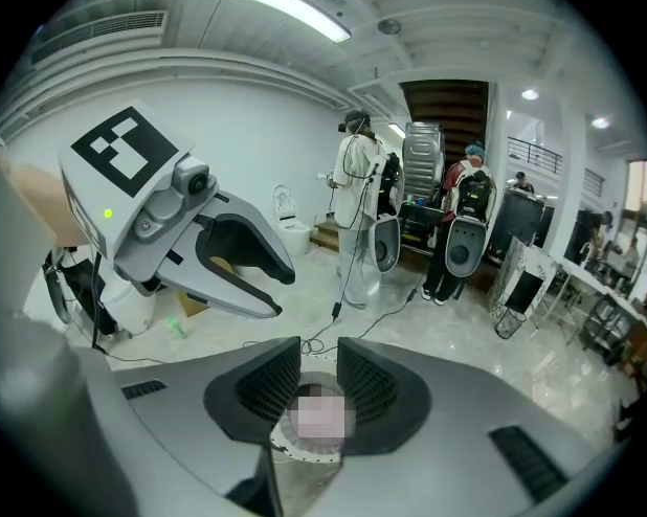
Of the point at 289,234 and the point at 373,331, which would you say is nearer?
the point at 373,331

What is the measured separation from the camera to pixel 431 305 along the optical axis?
1.405 m

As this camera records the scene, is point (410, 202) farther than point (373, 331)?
Yes

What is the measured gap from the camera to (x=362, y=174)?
103.9cm

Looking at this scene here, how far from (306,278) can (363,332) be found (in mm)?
890

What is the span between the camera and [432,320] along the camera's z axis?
122.6 cm

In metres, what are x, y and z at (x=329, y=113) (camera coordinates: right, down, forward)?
(0.127, -2.699, 2.335)

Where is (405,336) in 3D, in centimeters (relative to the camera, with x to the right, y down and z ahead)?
(66.2, 62.3, 111.4)

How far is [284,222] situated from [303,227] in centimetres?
30.1

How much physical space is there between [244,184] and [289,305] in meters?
1.668

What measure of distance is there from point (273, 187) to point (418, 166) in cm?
207.0

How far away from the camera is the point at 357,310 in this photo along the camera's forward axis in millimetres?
1388

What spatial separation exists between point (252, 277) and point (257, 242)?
1808mm

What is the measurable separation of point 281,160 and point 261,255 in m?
2.505

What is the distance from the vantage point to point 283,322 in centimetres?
123.3

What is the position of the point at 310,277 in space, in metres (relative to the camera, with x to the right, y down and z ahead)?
(-0.153, 0.228, 1.832)

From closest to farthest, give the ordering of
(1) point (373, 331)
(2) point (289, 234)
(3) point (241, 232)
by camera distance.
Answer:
(3) point (241, 232)
(1) point (373, 331)
(2) point (289, 234)

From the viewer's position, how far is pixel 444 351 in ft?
3.120

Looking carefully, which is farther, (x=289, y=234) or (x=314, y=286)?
(x=289, y=234)

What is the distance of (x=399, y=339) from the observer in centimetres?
109.6

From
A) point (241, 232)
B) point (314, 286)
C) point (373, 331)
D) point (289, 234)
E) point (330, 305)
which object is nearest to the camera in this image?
point (241, 232)

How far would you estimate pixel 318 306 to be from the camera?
1.432 meters

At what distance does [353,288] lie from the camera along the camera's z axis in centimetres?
138.5
